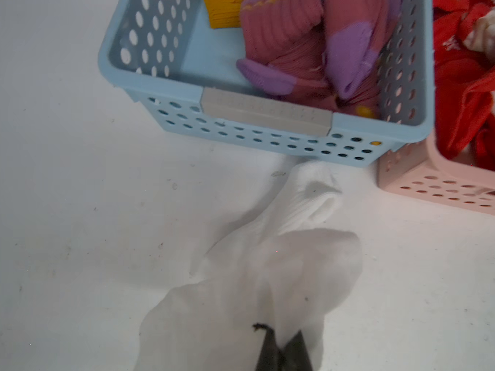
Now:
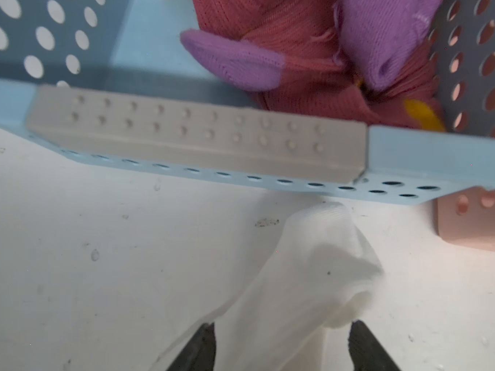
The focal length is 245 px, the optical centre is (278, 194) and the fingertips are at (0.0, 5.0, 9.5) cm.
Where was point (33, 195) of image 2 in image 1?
[136, 149]
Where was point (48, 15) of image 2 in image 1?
[161, 43]
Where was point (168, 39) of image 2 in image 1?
[217, 57]
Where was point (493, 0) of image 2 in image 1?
[403, 57]
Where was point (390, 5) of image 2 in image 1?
[349, 59]
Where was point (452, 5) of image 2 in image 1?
[388, 57]
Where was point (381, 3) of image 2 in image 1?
[345, 56]
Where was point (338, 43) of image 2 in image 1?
[324, 73]
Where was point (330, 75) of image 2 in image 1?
[319, 89]
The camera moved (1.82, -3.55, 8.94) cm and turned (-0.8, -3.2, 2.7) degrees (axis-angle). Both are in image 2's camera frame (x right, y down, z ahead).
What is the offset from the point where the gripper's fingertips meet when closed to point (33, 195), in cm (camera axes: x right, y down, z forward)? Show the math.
Same point in image 1: (136, 149)
Lens distortion: small
Corrected for the turn = (136, 149) rotated by (0.8, 3.2, -2.7) degrees = (151, 153)
Parallax in x = 151 - 33 = 118 px
Pixels from centre = 151 - 278 = -127 px
Depth = (focal length * move right - pixels from centre * move ahead) / parallax = (245 * 1.82 - (-127) * 8.94) / 118 = (445.9 - (-1135.38)) / 118 = 1581.28 / 118 = 13.4 cm
Right of the camera = (x - centre x) * depth / focal length = (33 - 278) * 13.4 / 245 = -13.4 cm
Down from the camera = (y - centre y) * depth / focal length = (195 - 194) * 13.4 / 245 = 0.1 cm
From the fingertips = (right, down, depth) - fingertips = (-13.4, 0.1, 13.4) - (0.0, 5.0, 9.5) = (-13.4, -4.9, 3.9) cm
Between the fingers? no
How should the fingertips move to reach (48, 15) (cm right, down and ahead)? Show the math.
Same point in image 1: (161, 43)
Lens distortion: small
Corrected for the turn = (161, 43) rotated by (0.8, 3.2, -2.7) degrees = (170, 47)
Parallax in x = 170 - 48 = 122 px
Pixels from centre = 170 - 278 = -108 px
Depth = (focal length * move right - pixels from centre * move ahead) / parallax = (245 * 1.82 - (-108) * 8.94) / 122 = (445.9 - (-965.52)) / 122 = 1411.42 / 122 = 11.6 cm
Right of the camera ≈ -11.0 cm
Down from the camera ≈ -7.9 cm
From the fingertips = (right, down, depth) - fingertips = (-11.0, -7.9, 11.6) - (0.0, 5.0, 9.5) = (-11.0, -12.9, 2.1) cm
Between the fingers? no
